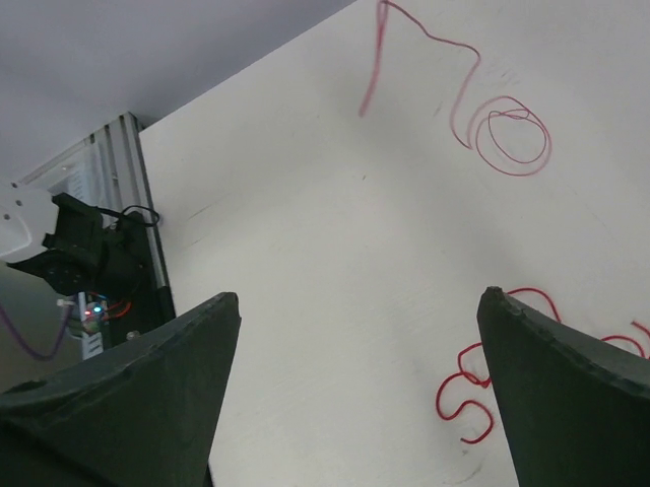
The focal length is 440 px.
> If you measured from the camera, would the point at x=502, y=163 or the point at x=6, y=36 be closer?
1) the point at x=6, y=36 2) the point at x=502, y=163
2
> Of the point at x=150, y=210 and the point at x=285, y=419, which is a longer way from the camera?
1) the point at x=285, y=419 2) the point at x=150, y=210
2
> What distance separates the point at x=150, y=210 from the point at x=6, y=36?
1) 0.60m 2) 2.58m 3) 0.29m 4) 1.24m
3
